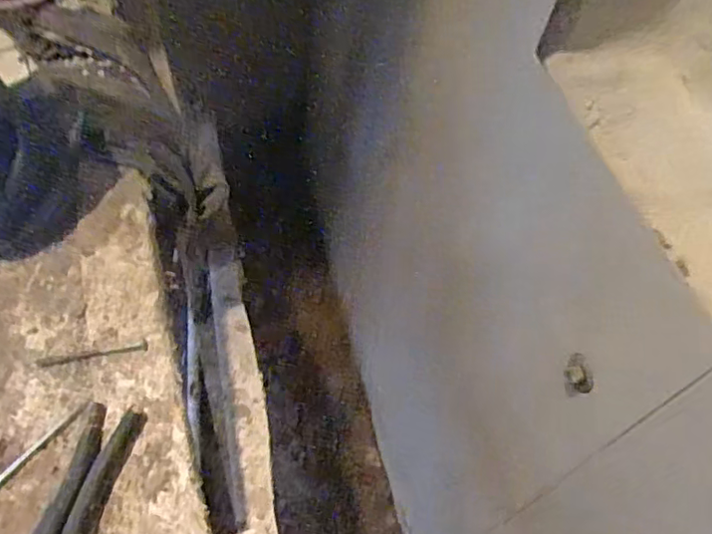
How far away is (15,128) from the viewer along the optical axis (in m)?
0.471

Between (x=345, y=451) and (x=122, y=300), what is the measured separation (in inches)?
40.14

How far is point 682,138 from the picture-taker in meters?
0.530

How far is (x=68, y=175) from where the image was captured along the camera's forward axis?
19.31 inches

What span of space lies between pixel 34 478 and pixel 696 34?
2.156 feet

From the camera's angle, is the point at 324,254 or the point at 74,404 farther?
the point at 324,254

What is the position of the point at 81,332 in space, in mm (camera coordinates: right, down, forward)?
(-200, 47, 436)

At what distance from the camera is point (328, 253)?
1483 millimetres

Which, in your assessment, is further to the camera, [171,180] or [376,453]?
[376,453]

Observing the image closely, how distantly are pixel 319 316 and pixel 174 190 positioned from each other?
91.4cm

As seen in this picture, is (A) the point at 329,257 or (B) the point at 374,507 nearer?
(B) the point at 374,507

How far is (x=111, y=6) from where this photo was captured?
667 mm

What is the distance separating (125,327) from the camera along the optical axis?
439 mm

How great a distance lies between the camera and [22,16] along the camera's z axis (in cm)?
61.5

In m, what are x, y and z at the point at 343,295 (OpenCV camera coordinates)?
(-0.032, 0.070, 1.478)

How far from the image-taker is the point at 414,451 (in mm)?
1308

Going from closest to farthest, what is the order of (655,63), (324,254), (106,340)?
(106,340), (655,63), (324,254)

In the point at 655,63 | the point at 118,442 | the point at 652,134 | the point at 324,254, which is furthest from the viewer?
the point at 324,254

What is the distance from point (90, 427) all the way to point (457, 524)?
0.806 m

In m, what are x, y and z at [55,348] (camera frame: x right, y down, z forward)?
(-0.215, 0.058, 0.428)

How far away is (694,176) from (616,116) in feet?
0.281

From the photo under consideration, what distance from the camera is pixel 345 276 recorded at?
1475 mm

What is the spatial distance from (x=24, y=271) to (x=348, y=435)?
1.035m
